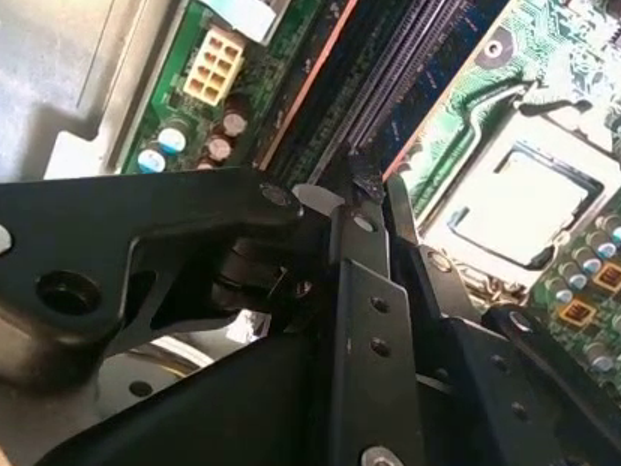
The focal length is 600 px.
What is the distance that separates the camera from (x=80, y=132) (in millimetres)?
200

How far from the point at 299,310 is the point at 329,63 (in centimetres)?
8.2

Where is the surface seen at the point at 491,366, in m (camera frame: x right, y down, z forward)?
(0.028, 0.020, 0.090)

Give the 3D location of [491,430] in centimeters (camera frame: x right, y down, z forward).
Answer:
(2.3, 2.6, 7.6)

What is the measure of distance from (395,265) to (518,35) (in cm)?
8.5

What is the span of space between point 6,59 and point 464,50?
0.460ft

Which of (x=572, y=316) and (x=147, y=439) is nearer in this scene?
(x=147, y=439)

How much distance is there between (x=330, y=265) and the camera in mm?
104

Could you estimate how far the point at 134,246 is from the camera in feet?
0.276

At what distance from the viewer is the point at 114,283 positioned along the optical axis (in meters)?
0.076

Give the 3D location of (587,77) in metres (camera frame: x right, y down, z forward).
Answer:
(0.082, -0.046, 0.169)

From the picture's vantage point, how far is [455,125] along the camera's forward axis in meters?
0.178

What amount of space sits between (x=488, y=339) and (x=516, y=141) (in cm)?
9.7

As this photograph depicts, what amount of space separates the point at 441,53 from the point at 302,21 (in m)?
0.039

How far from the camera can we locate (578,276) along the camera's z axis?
200 millimetres

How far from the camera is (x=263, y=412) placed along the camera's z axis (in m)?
0.074

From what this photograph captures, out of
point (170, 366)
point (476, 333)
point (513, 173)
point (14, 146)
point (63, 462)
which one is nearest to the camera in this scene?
point (63, 462)

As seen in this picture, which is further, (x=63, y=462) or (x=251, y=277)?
(x=251, y=277)

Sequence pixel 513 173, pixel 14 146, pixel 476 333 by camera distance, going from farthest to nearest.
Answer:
1. pixel 14 146
2. pixel 513 173
3. pixel 476 333

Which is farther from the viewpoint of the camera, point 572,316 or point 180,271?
point 572,316

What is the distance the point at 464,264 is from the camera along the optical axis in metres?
0.202

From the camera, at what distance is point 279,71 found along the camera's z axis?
16.5 cm

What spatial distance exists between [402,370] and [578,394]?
3.8cm
